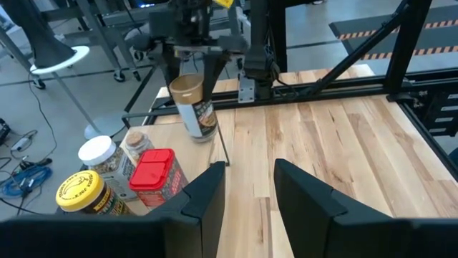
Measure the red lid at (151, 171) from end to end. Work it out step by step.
Physical size: about 6.1 cm
Edges: (143, 190), (162, 149)
Size in the image = sqrt((162 - 143)^2 + (190 - 149)^2) = 45 px
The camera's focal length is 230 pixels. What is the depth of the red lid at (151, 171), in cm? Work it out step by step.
Depth = focal length * physical size / size in the image = 230 * 6.1 / 45 = 31.2 cm
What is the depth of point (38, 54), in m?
1.507
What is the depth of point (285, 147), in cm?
58.7
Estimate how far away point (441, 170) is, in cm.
47.2
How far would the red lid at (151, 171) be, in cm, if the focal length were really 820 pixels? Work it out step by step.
Depth = focal length * physical size / size in the image = 820 * 6.1 / 45 = 111.2 cm
